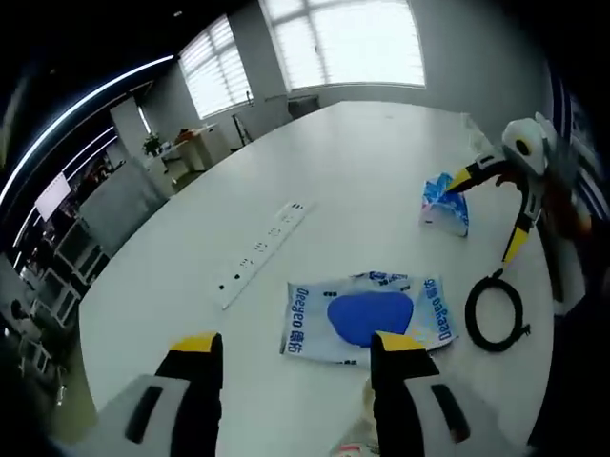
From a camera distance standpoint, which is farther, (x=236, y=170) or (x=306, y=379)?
(x=236, y=170)

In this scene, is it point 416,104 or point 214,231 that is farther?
point 416,104

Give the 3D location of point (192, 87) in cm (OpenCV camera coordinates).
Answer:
(-229.9, -324.6, 280.5)

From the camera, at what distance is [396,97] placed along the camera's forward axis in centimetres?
155.8

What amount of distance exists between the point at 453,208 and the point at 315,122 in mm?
961

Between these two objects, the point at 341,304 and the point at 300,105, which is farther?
the point at 300,105

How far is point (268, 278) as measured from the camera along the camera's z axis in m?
0.318

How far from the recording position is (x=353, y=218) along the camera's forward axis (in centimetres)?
37.5

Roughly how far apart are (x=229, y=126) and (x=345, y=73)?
2411 mm

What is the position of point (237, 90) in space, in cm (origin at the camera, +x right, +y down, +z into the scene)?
(-106.7, -251.9, 254.0)

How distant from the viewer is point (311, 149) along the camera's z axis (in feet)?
2.231

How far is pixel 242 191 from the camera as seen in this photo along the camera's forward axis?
550 mm

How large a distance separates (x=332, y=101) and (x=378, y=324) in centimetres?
254.2

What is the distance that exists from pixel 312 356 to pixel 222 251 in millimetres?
276

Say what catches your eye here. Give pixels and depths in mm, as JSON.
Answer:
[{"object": "white table", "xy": [362, 181], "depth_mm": 459}]

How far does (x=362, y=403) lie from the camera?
165mm

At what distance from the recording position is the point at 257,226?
41.9 cm

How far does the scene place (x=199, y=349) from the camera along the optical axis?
80 mm
